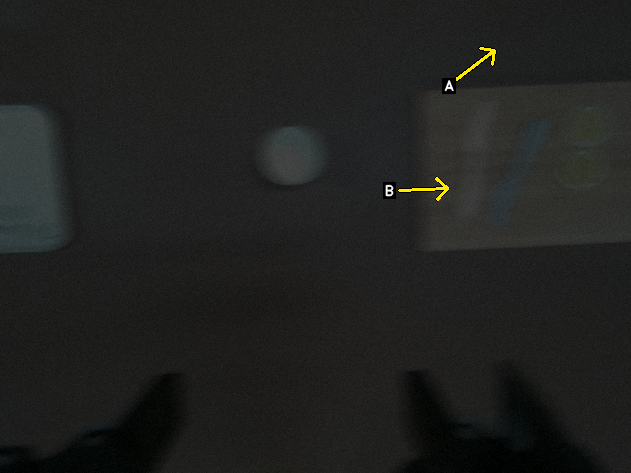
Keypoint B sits 57 centimetres from the camera.
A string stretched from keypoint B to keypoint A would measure 21 centimetres.
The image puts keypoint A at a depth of 56 centimetres.
